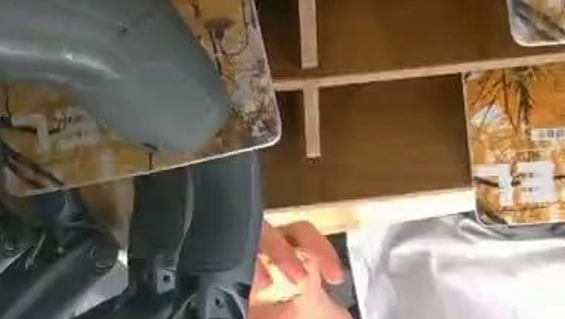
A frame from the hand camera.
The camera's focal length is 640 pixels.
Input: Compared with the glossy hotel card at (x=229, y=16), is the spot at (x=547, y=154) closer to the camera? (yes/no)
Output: No
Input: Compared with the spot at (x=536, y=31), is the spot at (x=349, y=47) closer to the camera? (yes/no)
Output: No
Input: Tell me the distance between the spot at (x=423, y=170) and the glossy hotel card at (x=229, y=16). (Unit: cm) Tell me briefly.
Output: Around 7.5 cm.
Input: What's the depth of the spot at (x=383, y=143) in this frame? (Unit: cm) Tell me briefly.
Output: The spot at (x=383, y=143) sits about 18.0 cm away.
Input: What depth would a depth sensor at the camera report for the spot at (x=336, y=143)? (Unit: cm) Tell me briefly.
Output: Maybe 18.2 cm.
